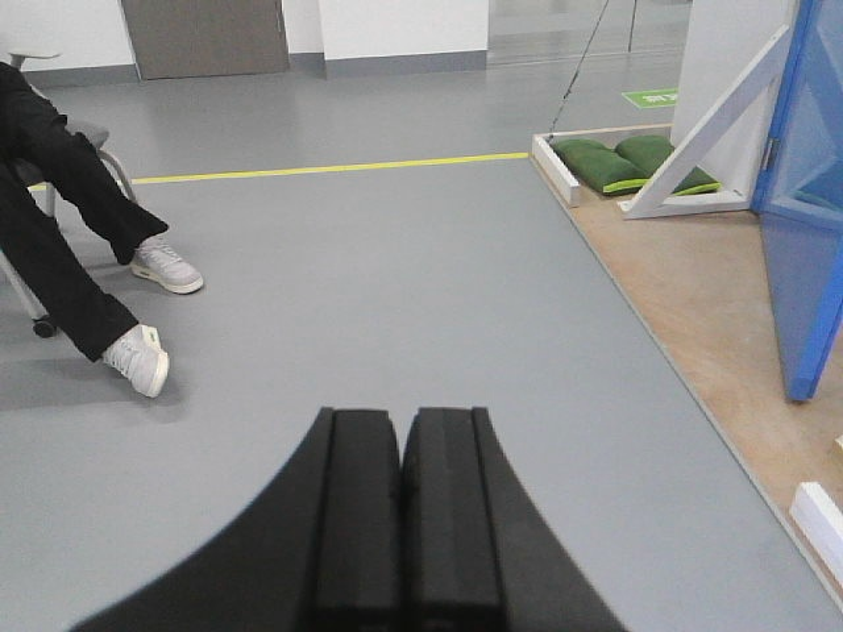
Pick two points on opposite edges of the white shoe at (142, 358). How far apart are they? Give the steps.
Real size ≈ 10.5 cm
Opposite edges: (127, 377), (158, 341)
Size in pixels = √((158 − 127)² + (377 − 341)²) = 48 px
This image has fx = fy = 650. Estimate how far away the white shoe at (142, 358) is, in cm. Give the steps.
Distance = focal length × real size ÷ size in pixels = 650 × 10.5 ÷ 48 = 142.2 cm
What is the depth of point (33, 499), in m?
1.273
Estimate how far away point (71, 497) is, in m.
1.275
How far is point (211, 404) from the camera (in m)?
1.483
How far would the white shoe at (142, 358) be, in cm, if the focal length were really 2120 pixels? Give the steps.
Distance = focal length × real size ÷ size in pixels = 2120 × 10.5 ÷ 48 = 463.8 cm
